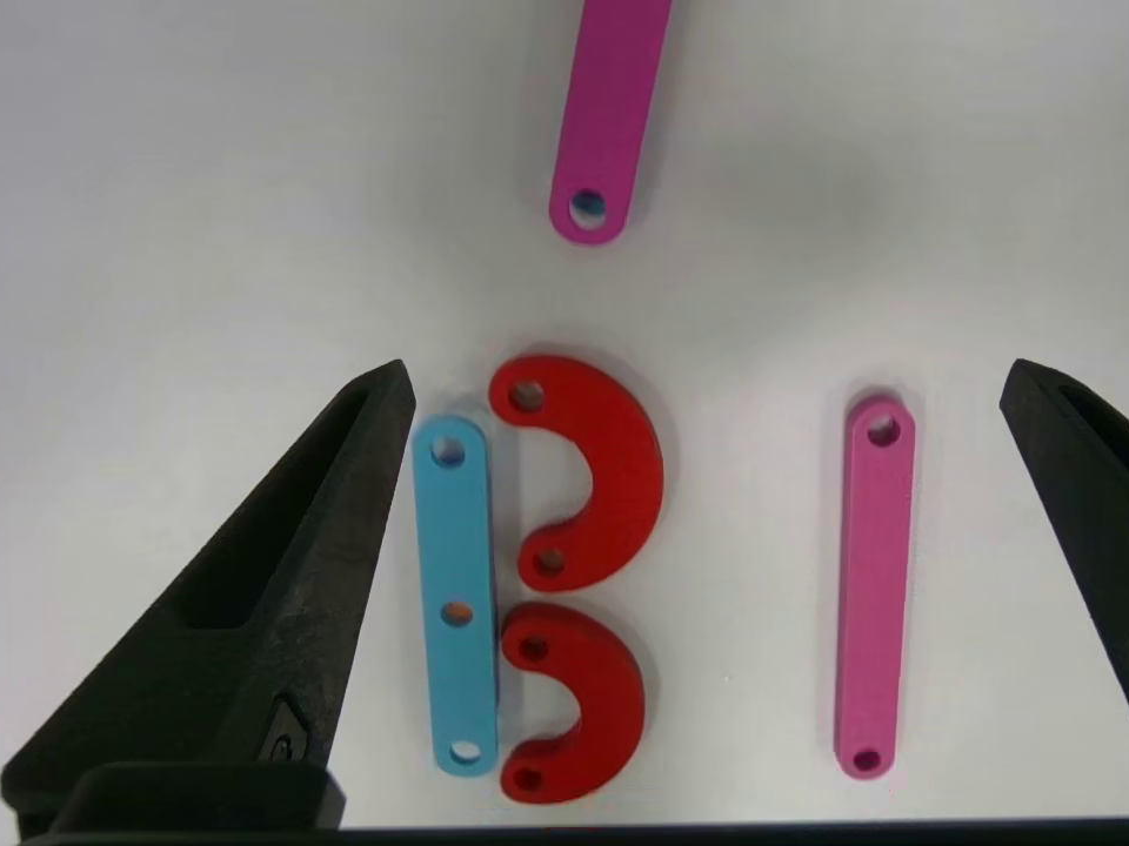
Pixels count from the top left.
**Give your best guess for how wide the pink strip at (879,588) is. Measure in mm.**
Best guess: 19 millimetres.

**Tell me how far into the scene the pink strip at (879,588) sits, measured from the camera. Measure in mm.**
I'd estimate 223 millimetres.

